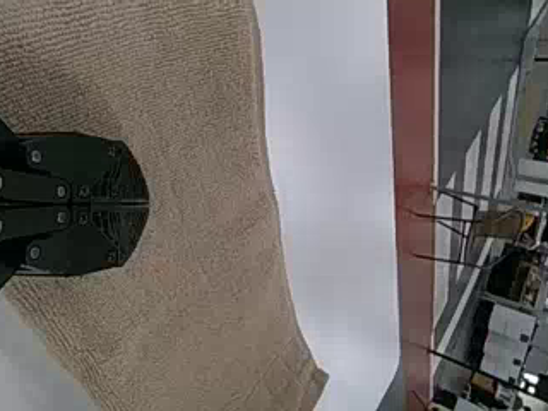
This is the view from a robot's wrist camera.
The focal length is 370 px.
1. How far away does the spot at 370,336 sit from the point where this was shot? (Unit: centimetres) Tell me briefly.
59.4 centimetres from the camera.
2. What's the straight distance from the spot at 91,95 over to the spot at 437,112? (Unit: centimetres) Tell me briefly.
Approximately 338.4 centimetres.
3. How far into the scene is the spot at 437,112, counting from the camera? (Unit: centimetres) Answer in a sentence.
It's roughly 314.6 centimetres from the lens.
4. I want to know how far the spot at 213,343 is from the spot at 100,74. (Unit: centimetres) Answer in a sentence.
It comes to 21.6 centimetres.
5. Please determine whether the spot at 91,95 is closer to the camera than the spot at 336,202. True or false?
true
